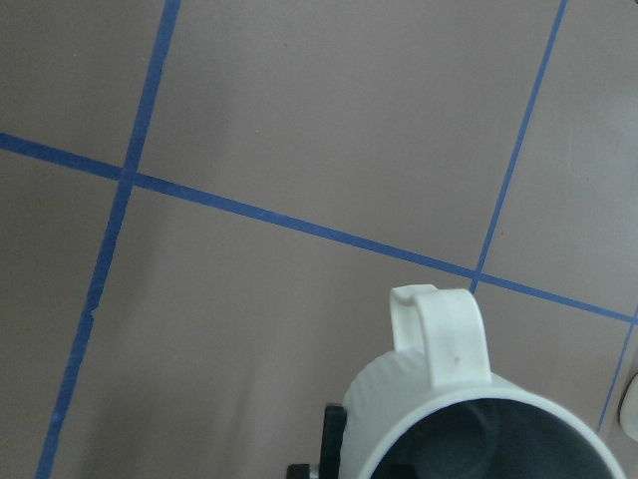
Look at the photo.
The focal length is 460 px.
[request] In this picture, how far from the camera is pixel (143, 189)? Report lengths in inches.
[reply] 13.4 in
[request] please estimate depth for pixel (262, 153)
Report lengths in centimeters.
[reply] 38.2 cm
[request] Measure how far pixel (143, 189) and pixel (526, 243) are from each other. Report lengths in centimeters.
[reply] 45.4 cm
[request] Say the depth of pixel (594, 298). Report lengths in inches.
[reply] 26.7 in
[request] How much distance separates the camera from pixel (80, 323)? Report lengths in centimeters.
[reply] 33.6 cm
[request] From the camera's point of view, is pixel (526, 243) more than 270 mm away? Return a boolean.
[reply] true
